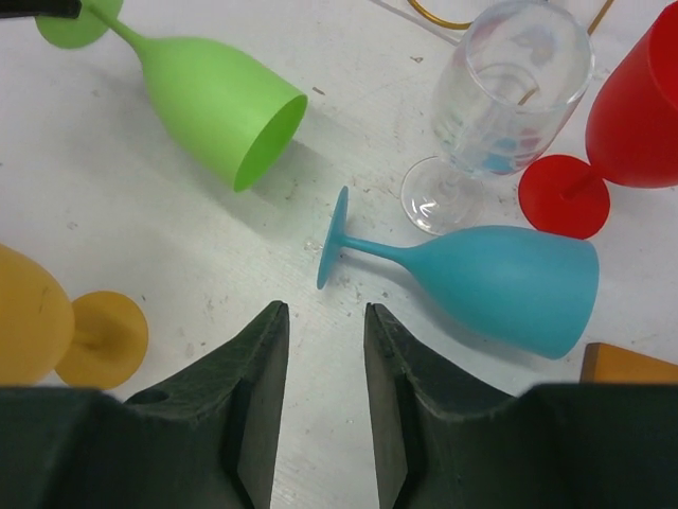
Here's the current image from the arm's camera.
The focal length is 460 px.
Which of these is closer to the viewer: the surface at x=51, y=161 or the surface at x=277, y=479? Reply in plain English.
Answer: The surface at x=277, y=479 is closest.
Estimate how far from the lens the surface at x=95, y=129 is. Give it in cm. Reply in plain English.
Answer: I'd say 38.8 cm.
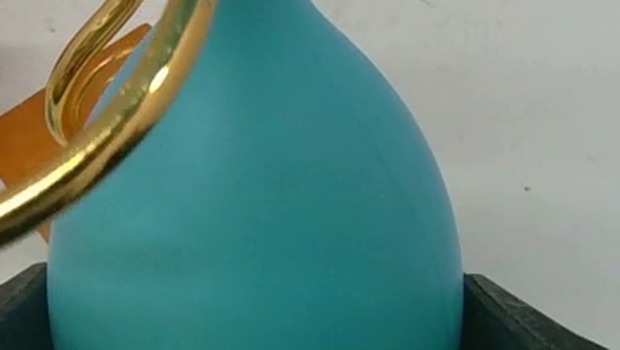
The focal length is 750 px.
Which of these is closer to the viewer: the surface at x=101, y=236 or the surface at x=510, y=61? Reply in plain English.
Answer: The surface at x=101, y=236 is closest.
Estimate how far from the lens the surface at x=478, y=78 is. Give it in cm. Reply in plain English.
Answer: I'd say 45.6 cm.
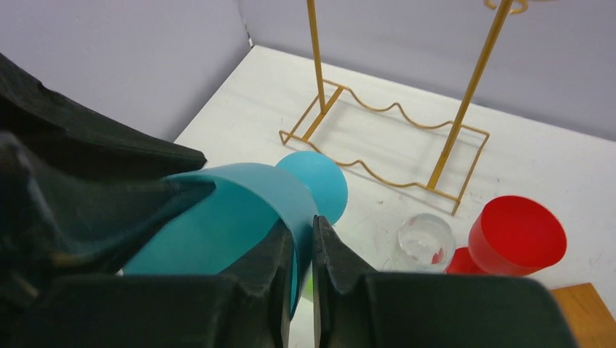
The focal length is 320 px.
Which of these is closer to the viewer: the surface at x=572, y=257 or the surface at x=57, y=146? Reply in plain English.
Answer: The surface at x=57, y=146 is closest.
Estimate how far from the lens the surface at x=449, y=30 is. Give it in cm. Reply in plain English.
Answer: I'd say 54.3 cm.
